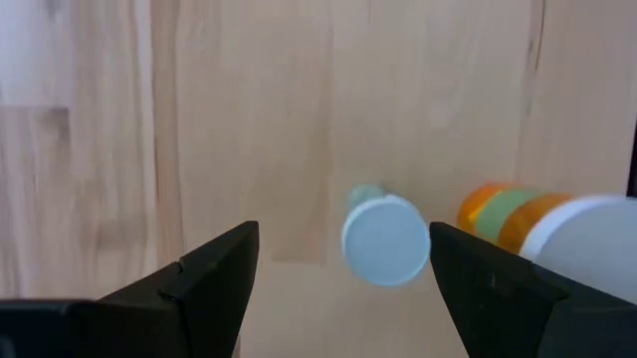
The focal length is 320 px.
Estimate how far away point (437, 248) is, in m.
0.100
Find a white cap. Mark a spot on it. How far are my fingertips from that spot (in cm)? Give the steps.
Where the fingertips would meet: pixel (350, 237), depth ≈ 11.0 cm
White cap: pixel (385, 230), depth ≈ 10.0 cm
Forward = object depth − fingertip depth = 10.0 − 11.0 = -1.0 cm
Right of the fingertips ≈ 1.0 cm
Down from the fingertips ≈ -0.4 cm
Total distance = √(forward² + right² + down²) = √((-1.0)² + 1.0² + (-0.4)²) = 1.5 cm
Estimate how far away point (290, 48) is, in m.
0.157
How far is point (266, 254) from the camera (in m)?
0.167
